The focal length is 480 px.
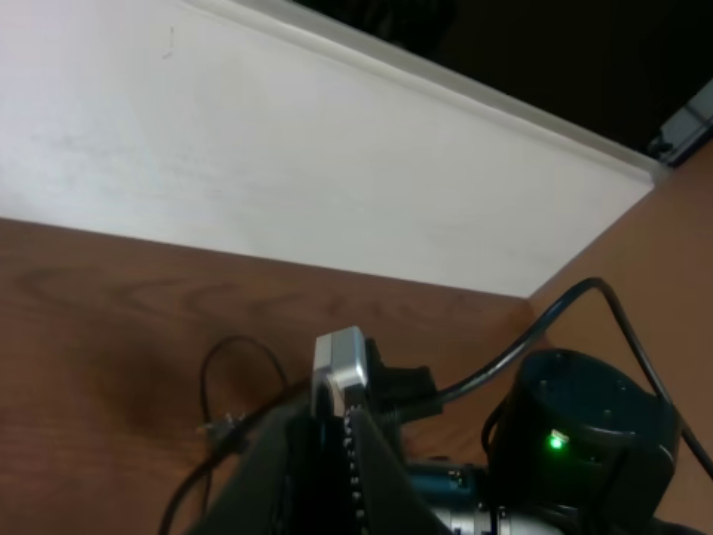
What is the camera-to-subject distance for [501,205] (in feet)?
2.852

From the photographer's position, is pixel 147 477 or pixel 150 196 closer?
pixel 147 477

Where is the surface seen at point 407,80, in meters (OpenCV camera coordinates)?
(0.064, -0.239, 0.624)

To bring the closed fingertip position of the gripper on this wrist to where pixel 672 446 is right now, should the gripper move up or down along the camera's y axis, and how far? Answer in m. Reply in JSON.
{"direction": "down", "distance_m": 0.038}

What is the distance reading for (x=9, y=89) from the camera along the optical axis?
1.597 feet

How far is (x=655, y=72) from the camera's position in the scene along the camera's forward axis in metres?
0.801

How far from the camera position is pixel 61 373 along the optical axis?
522 mm

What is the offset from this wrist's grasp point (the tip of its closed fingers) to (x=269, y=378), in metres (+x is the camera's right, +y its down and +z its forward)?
(-0.113, 0.120, 0.568)

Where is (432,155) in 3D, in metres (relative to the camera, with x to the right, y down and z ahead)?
(0.113, -0.168, 0.732)

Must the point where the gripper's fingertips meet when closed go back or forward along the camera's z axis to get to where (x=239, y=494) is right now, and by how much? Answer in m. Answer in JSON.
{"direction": "back", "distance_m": 0.033}

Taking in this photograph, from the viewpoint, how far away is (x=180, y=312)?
0.654 meters

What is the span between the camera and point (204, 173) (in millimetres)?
639

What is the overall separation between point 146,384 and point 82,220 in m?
0.255

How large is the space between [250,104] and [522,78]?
16.30 inches

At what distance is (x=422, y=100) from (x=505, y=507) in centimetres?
53.7

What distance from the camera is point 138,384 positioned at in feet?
1.840

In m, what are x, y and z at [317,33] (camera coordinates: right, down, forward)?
(-0.045, -0.265, 0.543)

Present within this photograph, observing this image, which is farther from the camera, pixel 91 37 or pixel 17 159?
pixel 17 159

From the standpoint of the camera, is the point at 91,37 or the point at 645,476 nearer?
the point at 645,476

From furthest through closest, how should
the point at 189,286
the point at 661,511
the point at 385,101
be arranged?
the point at 661,511
the point at 189,286
the point at 385,101

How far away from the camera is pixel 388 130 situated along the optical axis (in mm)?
671

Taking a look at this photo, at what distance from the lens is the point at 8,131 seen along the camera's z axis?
52.1 centimetres

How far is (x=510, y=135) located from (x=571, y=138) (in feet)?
0.418

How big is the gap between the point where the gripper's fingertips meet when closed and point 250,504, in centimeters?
3.6

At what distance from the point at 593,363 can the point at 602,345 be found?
84.3 cm

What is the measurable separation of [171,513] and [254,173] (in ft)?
1.414

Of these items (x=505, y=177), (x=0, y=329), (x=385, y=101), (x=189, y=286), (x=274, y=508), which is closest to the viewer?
(x=274, y=508)
